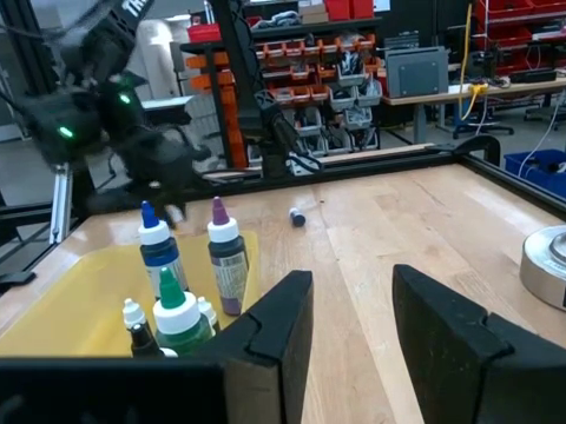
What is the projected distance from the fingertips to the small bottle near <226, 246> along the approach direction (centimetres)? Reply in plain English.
The gripper's remaining advance to be level with the small bottle near <226, 246> is 22.3 cm.
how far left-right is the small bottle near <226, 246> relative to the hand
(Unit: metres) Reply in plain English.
The lateral move that lines the hand up with the small bottle near <226, 246> is 0.095 m to the left.
